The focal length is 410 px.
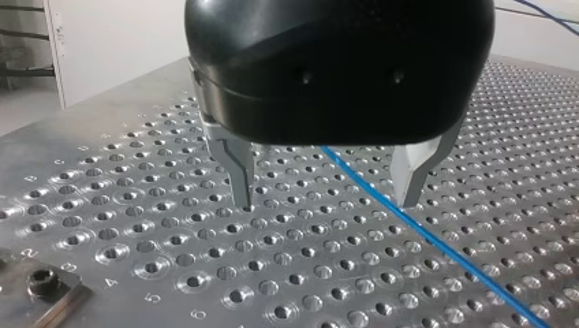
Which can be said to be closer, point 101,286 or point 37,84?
point 101,286

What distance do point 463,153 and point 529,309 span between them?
16.3 centimetres

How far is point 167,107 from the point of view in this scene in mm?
328

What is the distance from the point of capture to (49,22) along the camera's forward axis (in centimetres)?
146.8

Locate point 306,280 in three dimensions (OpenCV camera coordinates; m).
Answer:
(0.006, 0.047, 0.189)

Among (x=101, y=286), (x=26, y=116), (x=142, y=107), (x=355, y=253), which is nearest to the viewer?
(x=101, y=286)

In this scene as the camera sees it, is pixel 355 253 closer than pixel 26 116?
Yes

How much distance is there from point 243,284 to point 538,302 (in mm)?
140

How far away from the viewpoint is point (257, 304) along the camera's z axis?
0.569ft

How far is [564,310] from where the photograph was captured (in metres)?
0.196

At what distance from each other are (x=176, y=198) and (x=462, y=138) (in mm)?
251

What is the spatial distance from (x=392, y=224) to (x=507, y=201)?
98 mm

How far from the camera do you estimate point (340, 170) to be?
28.2 centimetres

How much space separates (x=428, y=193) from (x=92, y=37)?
149.8 cm

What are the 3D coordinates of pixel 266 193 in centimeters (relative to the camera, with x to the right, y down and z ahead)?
(-1.6, 1.0, 24.5)

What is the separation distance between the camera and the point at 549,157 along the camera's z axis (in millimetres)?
350

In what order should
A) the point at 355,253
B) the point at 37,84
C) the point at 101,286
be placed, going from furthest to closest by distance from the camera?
the point at 37,84, the point at 355,253, the point at 101,286

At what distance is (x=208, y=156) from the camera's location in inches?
10.70

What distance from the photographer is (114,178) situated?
0.235m

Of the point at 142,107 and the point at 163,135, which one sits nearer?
the point at 163,135

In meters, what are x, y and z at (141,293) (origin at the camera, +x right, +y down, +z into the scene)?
(-0.062, 0.047, 0.170)

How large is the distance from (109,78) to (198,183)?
144.8 centimetres

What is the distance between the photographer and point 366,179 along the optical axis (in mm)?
276
